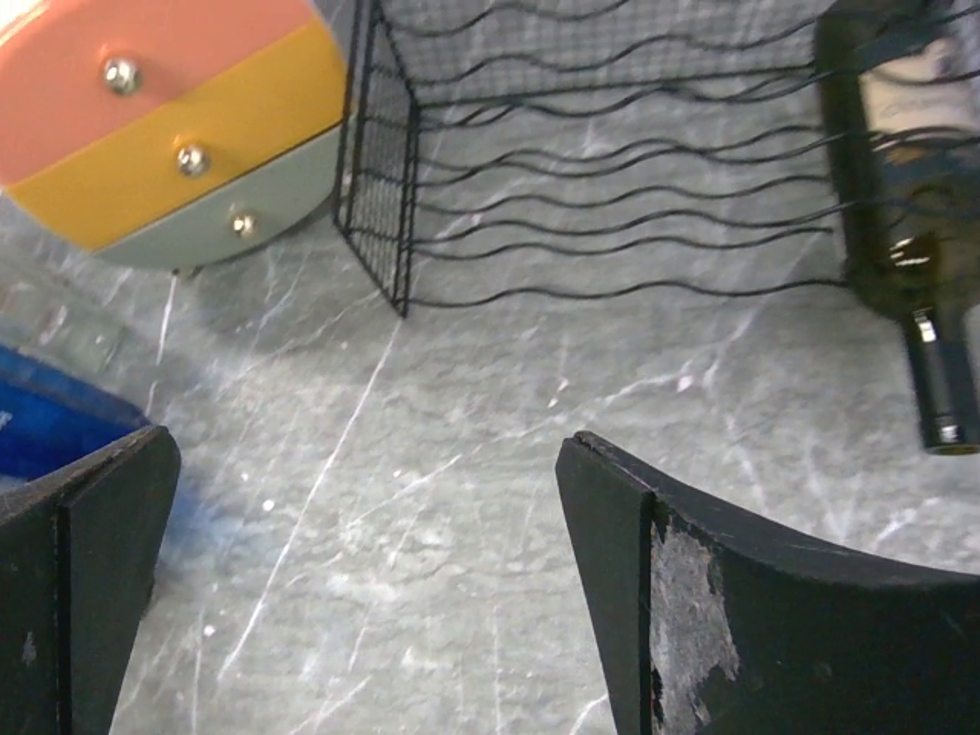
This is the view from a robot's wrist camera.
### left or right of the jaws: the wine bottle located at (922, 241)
right

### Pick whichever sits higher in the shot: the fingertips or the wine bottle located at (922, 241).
the wine bottle located at (922, 241)

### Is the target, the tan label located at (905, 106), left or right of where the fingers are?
right

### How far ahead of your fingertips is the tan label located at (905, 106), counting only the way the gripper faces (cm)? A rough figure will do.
28

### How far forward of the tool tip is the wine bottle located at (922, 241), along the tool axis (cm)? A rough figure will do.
21

